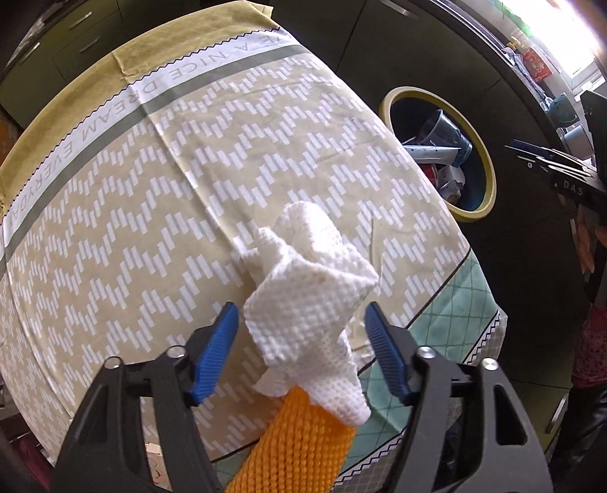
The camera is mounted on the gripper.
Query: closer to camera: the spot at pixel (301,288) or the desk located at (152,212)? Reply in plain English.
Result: It's the spot at pixel (301,288).
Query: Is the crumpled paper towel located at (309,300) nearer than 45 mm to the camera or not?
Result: no
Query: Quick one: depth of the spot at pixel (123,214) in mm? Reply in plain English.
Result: Roughly 135 mm.
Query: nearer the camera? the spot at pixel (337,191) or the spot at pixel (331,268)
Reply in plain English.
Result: The spot at pixel (331,268), I think.
